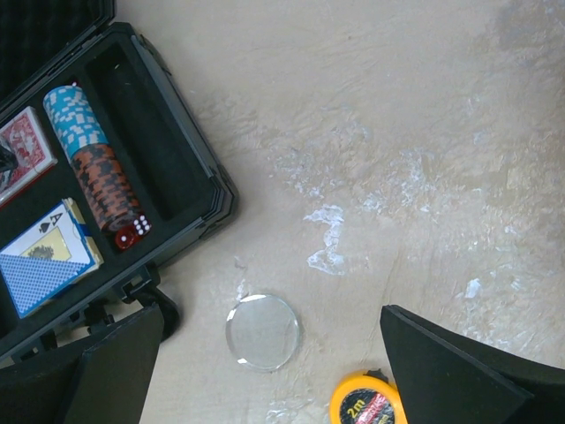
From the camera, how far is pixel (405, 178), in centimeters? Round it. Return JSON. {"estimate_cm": 31}
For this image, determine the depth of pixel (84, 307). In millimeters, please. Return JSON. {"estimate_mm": 317}
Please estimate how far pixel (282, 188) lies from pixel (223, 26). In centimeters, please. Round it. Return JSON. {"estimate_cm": 18}
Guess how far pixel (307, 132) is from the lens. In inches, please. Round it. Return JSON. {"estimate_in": 13}
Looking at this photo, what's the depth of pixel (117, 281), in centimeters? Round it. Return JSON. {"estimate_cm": 31}
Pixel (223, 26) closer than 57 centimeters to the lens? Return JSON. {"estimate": true}
